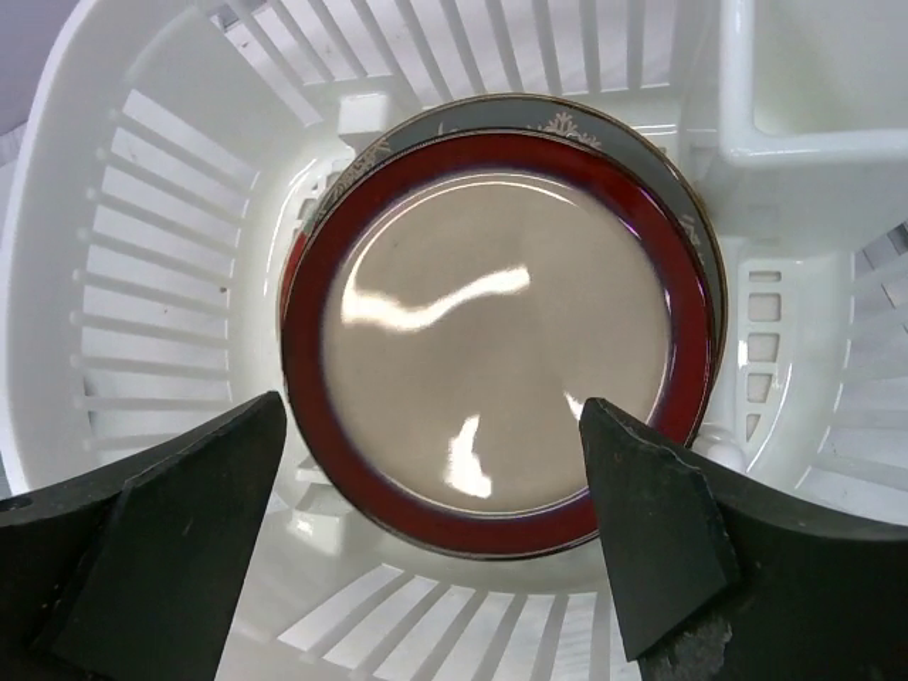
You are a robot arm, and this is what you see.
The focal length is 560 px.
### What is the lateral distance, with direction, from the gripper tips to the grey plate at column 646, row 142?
3.7 inches to the right

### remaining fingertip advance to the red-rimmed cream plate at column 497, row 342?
3.4 inches

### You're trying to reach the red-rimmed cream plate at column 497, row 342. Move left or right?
Right

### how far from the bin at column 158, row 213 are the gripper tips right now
10.2 inches

